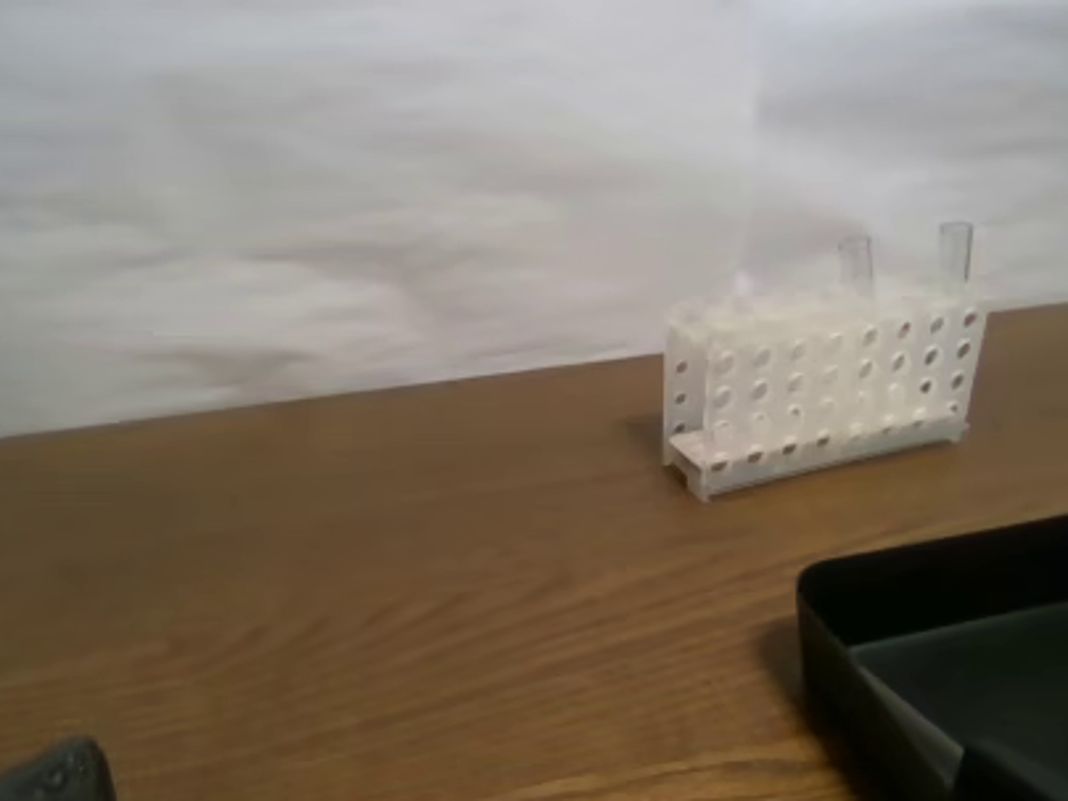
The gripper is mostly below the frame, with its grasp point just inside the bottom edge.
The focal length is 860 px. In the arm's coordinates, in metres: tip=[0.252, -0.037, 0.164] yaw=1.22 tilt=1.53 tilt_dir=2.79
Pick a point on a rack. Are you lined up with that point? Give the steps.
Rack: at (828, 392)
Going straight down, the gripper lands: below the image
Offset right in the image ≈ 0.141 m
Offset up in the image ≈ 0.385 m
Image right, in the arm's axes = (cos(yaw), sin(yaw)) = (cos(1.22), sin(1.22)) = (0.344, 0.939)
Image up, in the arm's axes = (-sin(yaw), cos(yaw)) = (-0.939, 0.344)
Move = offset right * image right + offset up * image up = 0.141 * (0.344, 0.939) + 0.385 * (-0.939, 0.344) = (-0.313, 0.265) m
Target = tip + move = (0.252, -0.037) + (-0.313, 0.265) = (-0.061, 0.228) m
Distance to move = sqrt((-0.313)^2 + 0.265^2) = 0.410 m
Lined up (within 0.02 m)? 0.410 >= 0.02, so no
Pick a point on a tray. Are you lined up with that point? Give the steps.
Tray: at (939, 648)
Going straight down, the gripper lands: below the image
Offset right in the image ≈ 0.154 m
Offset up in the image ≈ 0.223 m
Image right, in the arm's axes = (cos(yaw), sin(yaw)) = (cos(1.22), sin(1.22)) = (0.344, 0.939)
Image up, in the arm's axes = (-sin(yaw), cos(yaw)) = (-0.939, 0.344)
Move = offset right * image right + offset up * image up = 0.154 * (0.344, 0.939) + 0.223 * (-0.939, 0.344) = (-0.156, 0.221) m
Target = tip + move = (0.252, -0.037) + (-0.156, 0.221) = (0.096, 0.184) m
Distance to move = sqrt((-0.156)^2 + 0.221^2) = 0.271 m
Lined up (within 0.02 m)? 0.271 >= 0.02, so no
